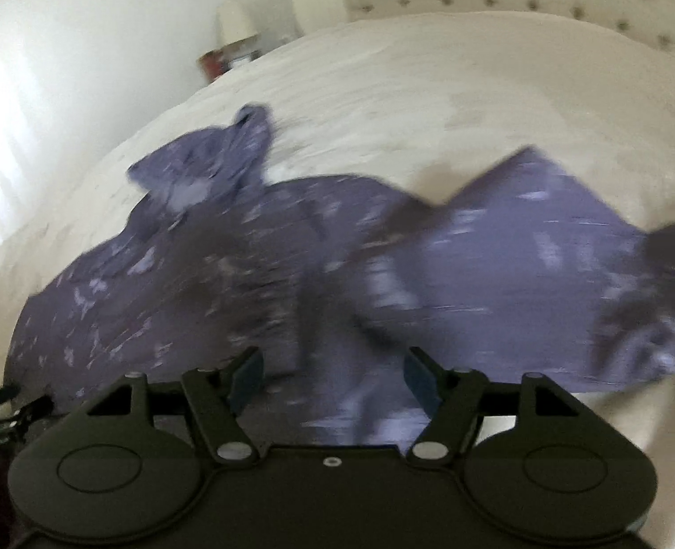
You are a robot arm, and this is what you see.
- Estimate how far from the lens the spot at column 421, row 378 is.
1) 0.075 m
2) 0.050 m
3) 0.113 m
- 3
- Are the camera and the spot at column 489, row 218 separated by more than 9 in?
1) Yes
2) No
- 2
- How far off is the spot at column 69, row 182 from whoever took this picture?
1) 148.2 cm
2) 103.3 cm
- 2
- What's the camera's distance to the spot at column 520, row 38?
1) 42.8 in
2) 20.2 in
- 2
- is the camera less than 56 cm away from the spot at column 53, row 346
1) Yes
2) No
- 1
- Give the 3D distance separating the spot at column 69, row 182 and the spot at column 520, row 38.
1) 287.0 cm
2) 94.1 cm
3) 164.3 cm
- 3
